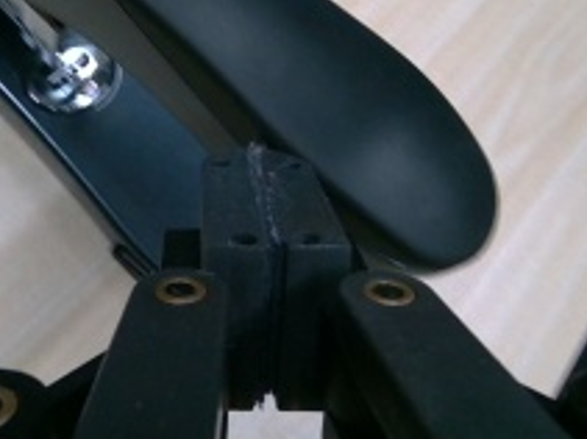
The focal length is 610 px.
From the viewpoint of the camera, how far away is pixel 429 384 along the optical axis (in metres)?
0.063

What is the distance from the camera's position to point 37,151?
16.9 cm

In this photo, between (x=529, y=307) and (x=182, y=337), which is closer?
(x=182, y=337)

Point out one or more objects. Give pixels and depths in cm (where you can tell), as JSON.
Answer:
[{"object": "handle", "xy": [276, 76]}, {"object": "shiny screw", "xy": [70, 79], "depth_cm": 16.7}]

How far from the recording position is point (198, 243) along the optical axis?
9.2cm

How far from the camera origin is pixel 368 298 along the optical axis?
0.077 meters

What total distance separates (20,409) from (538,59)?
0.262m

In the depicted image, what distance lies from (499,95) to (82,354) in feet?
0.619

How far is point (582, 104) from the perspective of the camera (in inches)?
10.64

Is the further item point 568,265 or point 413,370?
point 568,265

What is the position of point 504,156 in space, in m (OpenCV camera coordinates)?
(0.080, -0.024, 0.246)

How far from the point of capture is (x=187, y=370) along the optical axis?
0.062 meters

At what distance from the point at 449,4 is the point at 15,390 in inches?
9.65

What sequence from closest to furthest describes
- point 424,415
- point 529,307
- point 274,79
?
1. point 424,415
2. point 274,79
3. point 529,307

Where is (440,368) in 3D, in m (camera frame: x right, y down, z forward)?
(0.015, 0.015, 0.065)

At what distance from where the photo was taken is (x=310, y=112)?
105mm

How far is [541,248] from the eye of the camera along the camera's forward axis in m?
0.239

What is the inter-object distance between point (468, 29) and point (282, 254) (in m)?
0.207
